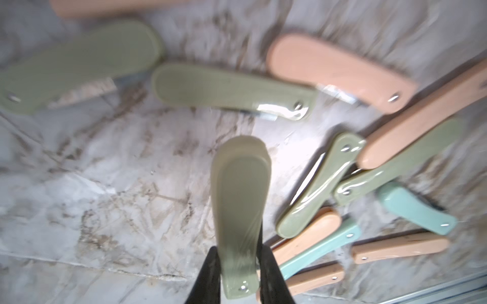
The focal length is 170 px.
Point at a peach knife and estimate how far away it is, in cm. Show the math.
Pixel: (408, 120)
Opposite edges: (416, 103), (432, 128)
Apparent span = sqrt((432 - 416)^2 + (128 - 103)^2) = 30 px
Real span: about 2.1 cm
Depth = focal length * real span / apparent span = 170 * 2.1 / 30 = 11.9 cm
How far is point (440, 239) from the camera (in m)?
0.173
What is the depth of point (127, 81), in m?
0.104
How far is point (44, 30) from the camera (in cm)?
9.1
